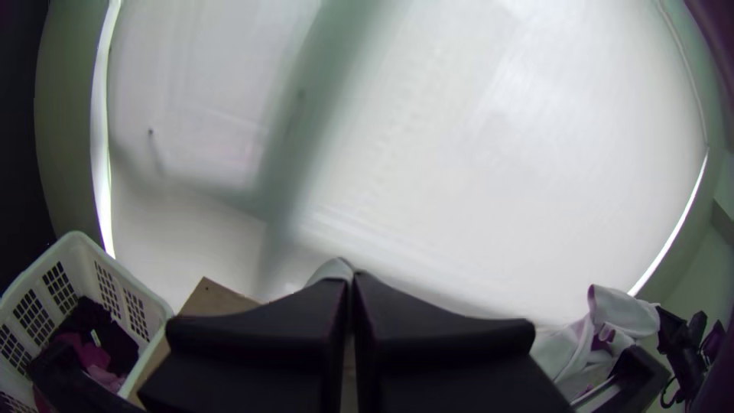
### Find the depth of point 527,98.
Relative to the camera, point 527,98 sits at a depth of 34.0 cm.

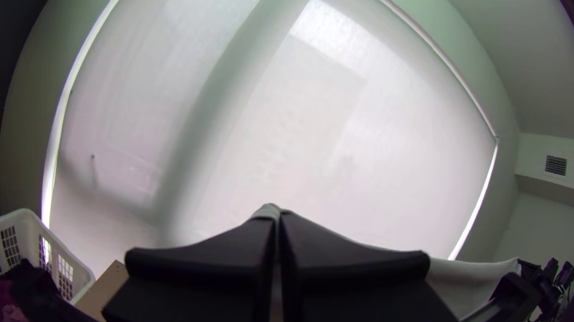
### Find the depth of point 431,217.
Relative to the camera, point 431,217 sits at a depth of 77.9 cm.

